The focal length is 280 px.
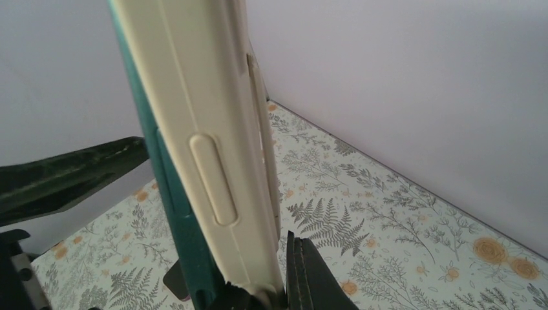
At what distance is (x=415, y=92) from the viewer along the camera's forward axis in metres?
0.389

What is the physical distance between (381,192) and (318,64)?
269mm

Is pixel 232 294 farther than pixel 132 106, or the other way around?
pixel 132 106

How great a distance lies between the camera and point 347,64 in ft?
1.534

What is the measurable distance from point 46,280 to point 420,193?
0.763m

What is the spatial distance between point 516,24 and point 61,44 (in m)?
0.688

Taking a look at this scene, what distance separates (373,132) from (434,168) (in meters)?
0.123

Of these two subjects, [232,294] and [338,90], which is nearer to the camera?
[232,294]

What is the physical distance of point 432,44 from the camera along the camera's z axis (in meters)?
0.326

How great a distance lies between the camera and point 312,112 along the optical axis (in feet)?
2.186

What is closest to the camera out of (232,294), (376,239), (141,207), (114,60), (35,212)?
(232,294)

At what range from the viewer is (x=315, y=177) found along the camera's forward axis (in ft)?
1.885

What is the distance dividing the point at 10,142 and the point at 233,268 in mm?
718

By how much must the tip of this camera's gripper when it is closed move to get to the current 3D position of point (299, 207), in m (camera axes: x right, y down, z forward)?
(0.045, 0.063, 0.440)

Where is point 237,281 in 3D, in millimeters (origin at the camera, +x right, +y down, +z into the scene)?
(-9, 28, 63)

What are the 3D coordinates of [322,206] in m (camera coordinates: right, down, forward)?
(0.090, 0.092, 0.524)

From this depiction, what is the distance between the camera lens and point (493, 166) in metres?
0.360

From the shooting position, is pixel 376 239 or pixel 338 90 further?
pixel 338 90

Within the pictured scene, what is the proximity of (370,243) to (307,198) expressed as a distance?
5.66 inches

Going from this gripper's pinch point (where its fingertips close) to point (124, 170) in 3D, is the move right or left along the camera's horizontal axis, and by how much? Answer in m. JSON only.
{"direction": "left", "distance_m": 0.057}

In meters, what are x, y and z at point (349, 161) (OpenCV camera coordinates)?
(0.156, 0.008, 0.581)

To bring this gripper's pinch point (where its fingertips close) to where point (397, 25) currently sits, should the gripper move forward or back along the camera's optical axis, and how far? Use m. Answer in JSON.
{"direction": "forward", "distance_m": 0.253}

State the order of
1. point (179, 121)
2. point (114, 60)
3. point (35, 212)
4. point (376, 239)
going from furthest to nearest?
point (114, 60)
point (376, 239)
point (35, 212)
point (179, 121)

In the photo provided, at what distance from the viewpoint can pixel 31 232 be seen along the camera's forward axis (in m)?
0.662

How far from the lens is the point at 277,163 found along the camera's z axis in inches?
24.82

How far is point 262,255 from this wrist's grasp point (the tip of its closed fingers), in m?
0.046

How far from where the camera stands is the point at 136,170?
29.48 inches
